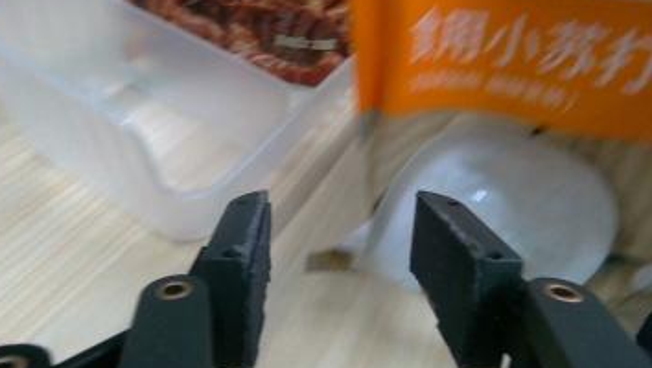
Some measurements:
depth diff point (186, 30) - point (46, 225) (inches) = 2
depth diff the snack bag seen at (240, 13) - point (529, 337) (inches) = 7
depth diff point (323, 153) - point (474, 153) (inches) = 3
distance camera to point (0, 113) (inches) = 9
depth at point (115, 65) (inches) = 10
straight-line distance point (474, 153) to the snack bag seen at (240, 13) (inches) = 7
